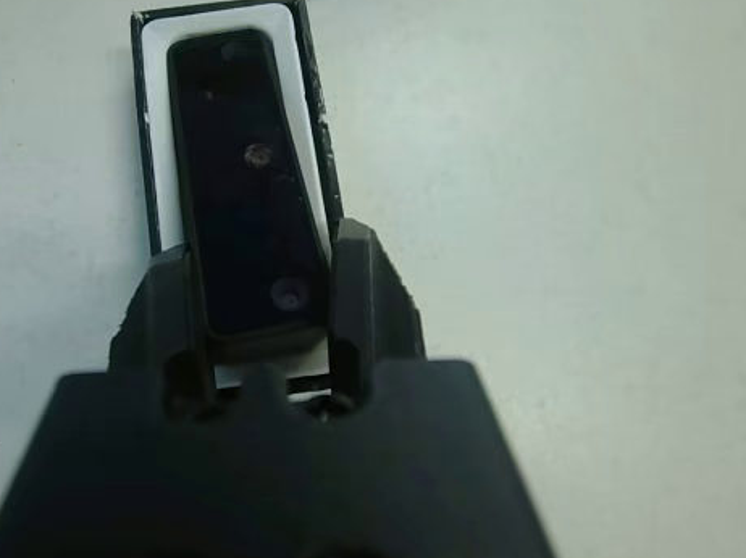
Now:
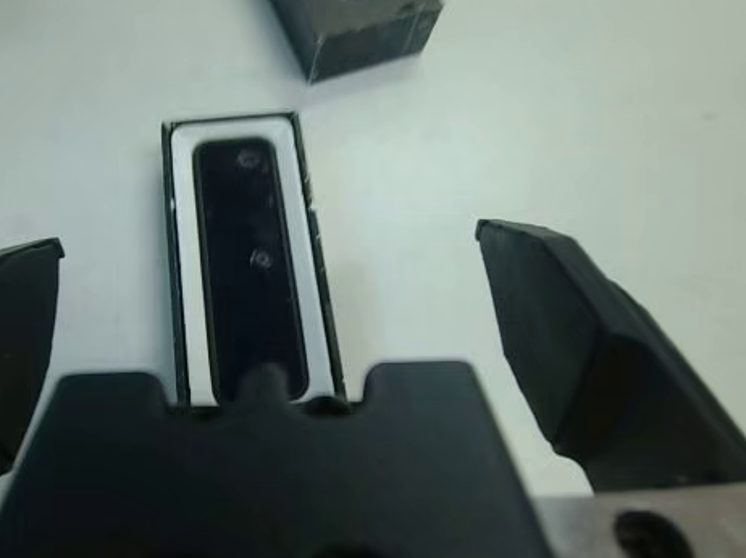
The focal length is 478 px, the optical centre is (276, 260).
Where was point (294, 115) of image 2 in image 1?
[297, 0]
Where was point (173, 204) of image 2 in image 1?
[145, 113]
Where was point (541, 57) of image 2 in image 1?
out of view
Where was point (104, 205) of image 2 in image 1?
[67, 120]
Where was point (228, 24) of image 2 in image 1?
out of view
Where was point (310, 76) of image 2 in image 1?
out of view
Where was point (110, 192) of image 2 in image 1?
[75, 104]
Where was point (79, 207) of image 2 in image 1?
[38, 122]
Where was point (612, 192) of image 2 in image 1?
[680, 105]
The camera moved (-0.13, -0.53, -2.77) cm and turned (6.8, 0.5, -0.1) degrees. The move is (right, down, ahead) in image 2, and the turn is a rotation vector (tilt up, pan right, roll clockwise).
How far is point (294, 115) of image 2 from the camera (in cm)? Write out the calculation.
In image 1: (297, 0)
Lens distortion: small
Without the rotation = (297, 0) rotated by (-6.8, -0.5, 0.1) degrees = (292, 69)
Disparity in y = 69 - 115 = -46 px
Pixels from centre = 69 - 260 = -191 px
Depth = (focal length * move down - pixels from centre * move ahead) / disparity = (478 * (-0.53) - (-191) * (-2.77)) / (-46) = (-253.34 - 529.07) / (-46) = -782.41 / (-46) = 17.0 cm
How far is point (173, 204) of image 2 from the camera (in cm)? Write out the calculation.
In image 1: (145, 113)
Lens distortion: small
Without the rotation = (145, 113) rotated by (-6.8, -0.5, 0.1) degrees = (145, 173)
Disparity in y = 173 - 204 = -31 px
Pixels from centre = 173 - 260 = -87 px
Depth = (focal length * move down - pixels from centre * move ahead) / disparity = (478 * (-0.53) - (-87) * (-2.77)) / (-31) = (-253.34 - 240.99) / (-31) = -494.33 / (-31) = 15.9 cm
